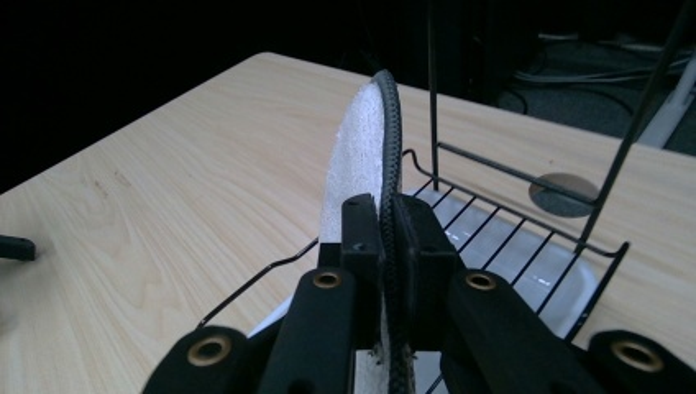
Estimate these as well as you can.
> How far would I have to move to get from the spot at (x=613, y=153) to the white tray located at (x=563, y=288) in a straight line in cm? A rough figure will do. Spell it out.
fifteen centimetres
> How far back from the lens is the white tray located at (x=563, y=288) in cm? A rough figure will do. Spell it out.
twenty centimetres
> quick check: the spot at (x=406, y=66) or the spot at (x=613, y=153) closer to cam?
the spot at (x=613, y=153)
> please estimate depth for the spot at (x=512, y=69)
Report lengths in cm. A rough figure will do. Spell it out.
one hundred thirty-five centimetres
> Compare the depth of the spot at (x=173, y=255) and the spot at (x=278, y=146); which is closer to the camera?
the spot at (x=173, y=255)
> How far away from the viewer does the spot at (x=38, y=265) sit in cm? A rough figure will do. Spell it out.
thirty-five centimetres
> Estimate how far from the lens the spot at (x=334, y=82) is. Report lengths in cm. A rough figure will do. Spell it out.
forty-seven centimetres
